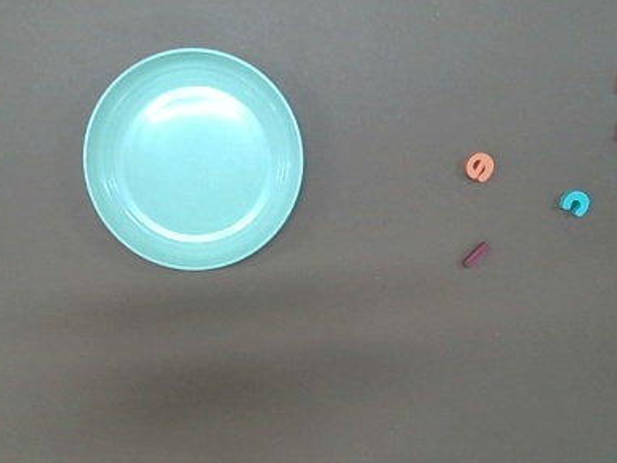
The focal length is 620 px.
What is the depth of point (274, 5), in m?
0.555
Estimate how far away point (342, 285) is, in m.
0.603
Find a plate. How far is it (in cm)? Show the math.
Location: (193, 141)
Endpoints: (193, 48), (193, 269)
Size in the image = 269 - 48 = 221 px
True size ~ 19.8 cm
Depth = focal length * true size / size in the image = 620 * 19.8 / 221 = 55.5 cm
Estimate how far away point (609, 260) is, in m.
0.600
